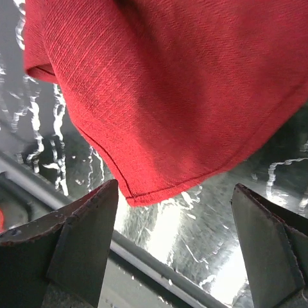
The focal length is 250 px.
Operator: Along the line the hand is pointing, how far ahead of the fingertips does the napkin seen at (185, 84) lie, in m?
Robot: 0.045 m
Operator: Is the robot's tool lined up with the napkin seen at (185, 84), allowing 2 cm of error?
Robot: no
